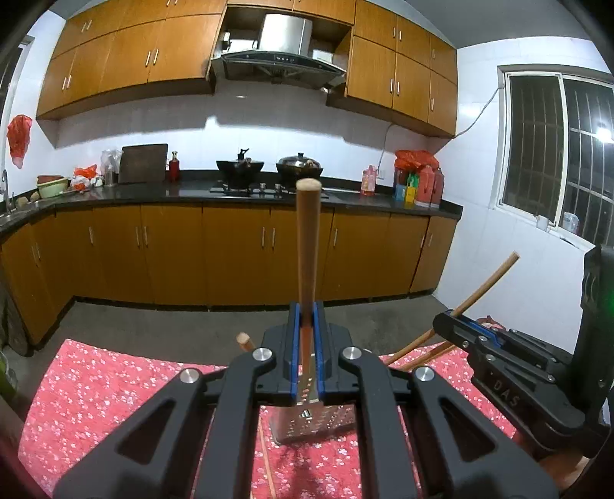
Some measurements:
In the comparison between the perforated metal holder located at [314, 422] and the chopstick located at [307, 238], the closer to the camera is the chopstick.
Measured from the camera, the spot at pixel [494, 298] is 1.32 meters away.
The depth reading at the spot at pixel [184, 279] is 1.29 meters.
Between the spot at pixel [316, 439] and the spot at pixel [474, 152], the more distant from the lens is the spot at pixel [474, 152].
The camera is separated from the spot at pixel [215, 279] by 1.35 meters.
